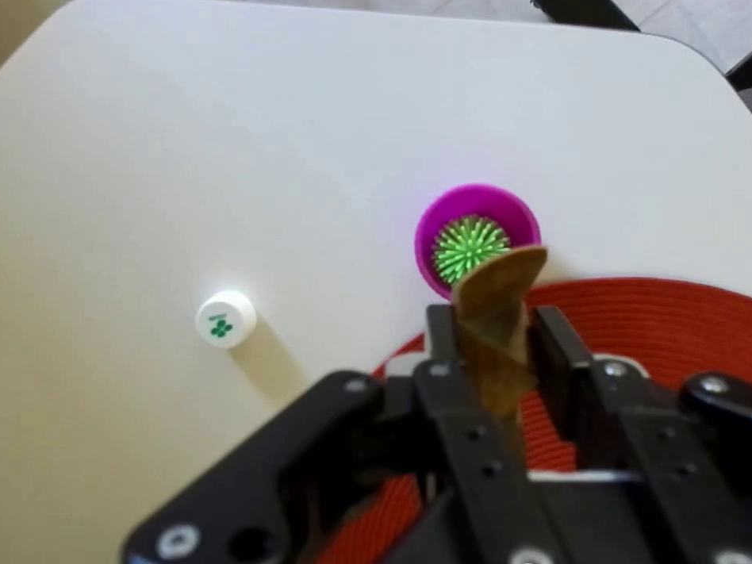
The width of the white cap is 3.2 centimeters.
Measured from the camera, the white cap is 31.9 centimeters away.
